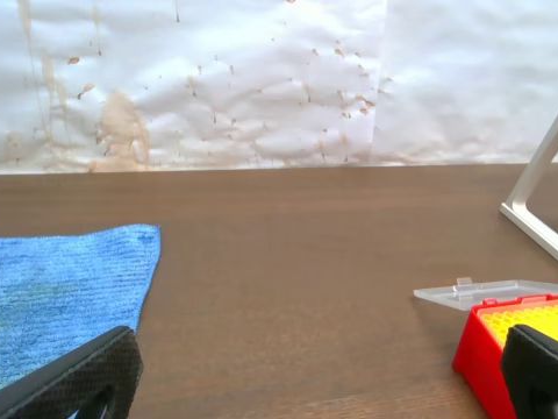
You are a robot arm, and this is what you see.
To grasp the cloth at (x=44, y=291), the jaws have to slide left.
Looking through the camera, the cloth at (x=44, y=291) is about 33.6 centimetres away.
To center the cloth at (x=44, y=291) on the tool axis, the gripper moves 25.4 centimetres left and 14.0 centimetres down.
